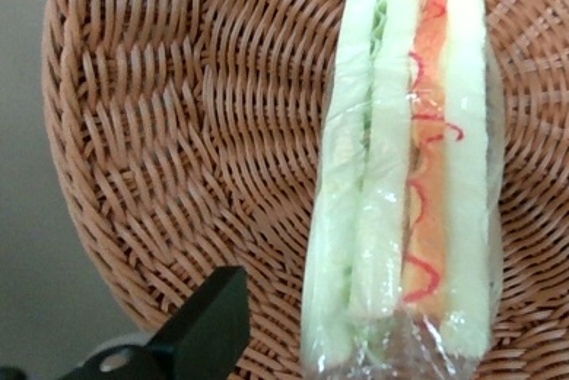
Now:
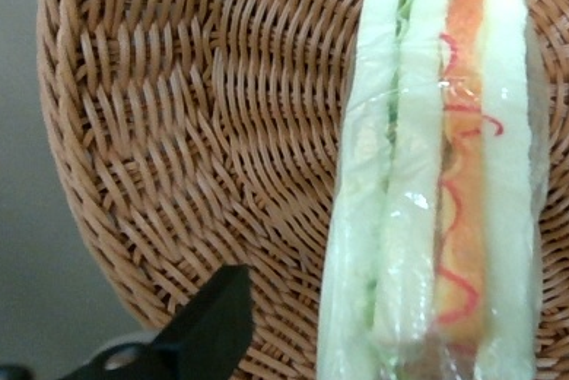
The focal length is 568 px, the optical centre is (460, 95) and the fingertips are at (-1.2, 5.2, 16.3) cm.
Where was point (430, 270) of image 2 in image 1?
[398, 255]
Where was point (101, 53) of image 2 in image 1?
[101, 71]
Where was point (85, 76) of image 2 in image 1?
[86, 93]
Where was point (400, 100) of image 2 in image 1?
[373, 110]
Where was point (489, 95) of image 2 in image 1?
[451, 105]
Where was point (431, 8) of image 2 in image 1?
[401, 28]
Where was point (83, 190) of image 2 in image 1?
[83, 198]
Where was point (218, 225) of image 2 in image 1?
[207, 230]
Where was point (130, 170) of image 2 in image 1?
[126, 179]
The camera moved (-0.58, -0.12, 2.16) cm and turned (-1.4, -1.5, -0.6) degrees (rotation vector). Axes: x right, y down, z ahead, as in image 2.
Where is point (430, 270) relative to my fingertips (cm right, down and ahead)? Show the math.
Same point in image 1: (398, 255)
Lens distortion: small
Corrected for the turn = (398, 255) rotated by (1.4, 1.5, 0.6) degrees = (412, 239)
Disparity in y = 239 − 270 = -31 px
Pixels from centre = 239 − 95 = 144 px
Depth = (focal length × move down − pixels from centre × move ahead) / disparity = (568 × (-0.12) − 144 × 2.16) / (-31) = (-68.16 − 311.04) / (-31) = -379.2 / (-31) = 12.2 cm
Right of the camera = (x − centre x) × depth / focal length = (430 − 460) × 12.2 / 568 = -0.6 cm
Down from the camera = (y − centre y) × depth / focal length = (270 − 95) × 12.2 / 568 = 3.8 cm
From the fingertips = (right, down, depth) − fingertips = (-0.6, 3.8, 12.2) − (-1.2, 5.2, 16.3) = (0.6, -1.4, -4.1) cm
Between the fingers? no
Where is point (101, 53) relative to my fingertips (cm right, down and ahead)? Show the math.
Same point in image 1: (101, 71)
Lens distortion: small
Corrected for the turn = (101, 71) rotated by (1.4, 1.5, 0.6) degrees = (121, 54)
Disparity in x = 121 − 101 = 20 px
Pixels from centre = 121 − 460 = -339 px
Depth = (focal length × move right − pixels from centre × move ahead) / disparity = (568 × (-0.58) − (-339) × 2.16) / 20 = (-329.44 − (-732.24)) / 20 = 402.8 / 20 = 20.1 cm
Right of the camera = (x − centre x) × depth / focal length = (101 − 460) × 20.1 / 568 = -12.7 cm
Down from the camera = (y − centre y) × depth / focal length = (53 − 95) × 20.1 / 568 = -1.5 cm
From the fingertips = (right, down, depth) − fingertips = (-12.7, -1.5, 20.1) − (-1.2, 5.2, 16.3) = (-11.5, -6.7, 3.8) cm
Between the fingers? no
